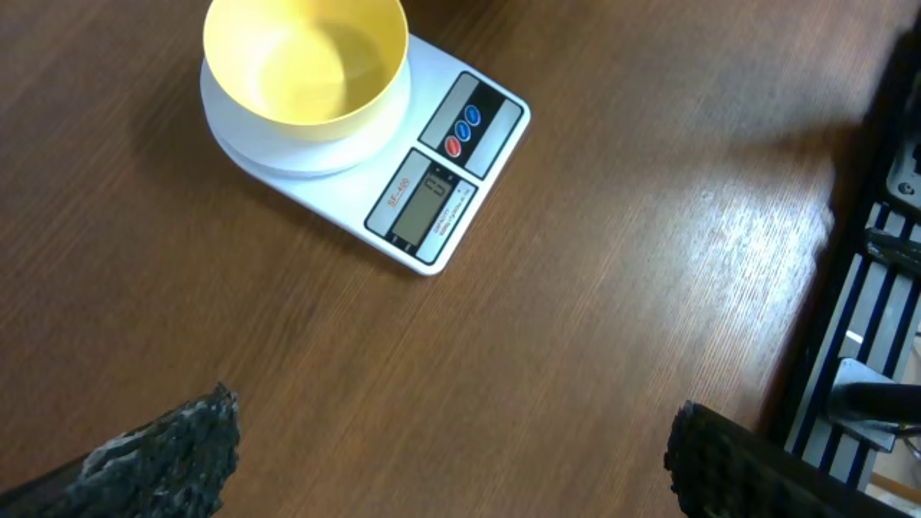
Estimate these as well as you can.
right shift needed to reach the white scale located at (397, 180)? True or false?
False.

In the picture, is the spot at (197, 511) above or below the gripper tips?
Below.

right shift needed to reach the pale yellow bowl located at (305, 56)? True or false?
False.

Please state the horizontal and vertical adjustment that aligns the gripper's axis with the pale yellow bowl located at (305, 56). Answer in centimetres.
Left by 10.6 centimetres, up by 5.7 centimetres.

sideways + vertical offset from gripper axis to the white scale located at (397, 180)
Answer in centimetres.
Left by 4.4 centimetres, down by 2.2 centimetres.

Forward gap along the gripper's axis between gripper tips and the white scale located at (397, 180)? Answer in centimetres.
About 24.7 centimetres.

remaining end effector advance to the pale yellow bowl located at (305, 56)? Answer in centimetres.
About 27.5 centimetres.

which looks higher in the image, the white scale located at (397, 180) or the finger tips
The white scale located at (397, 180).

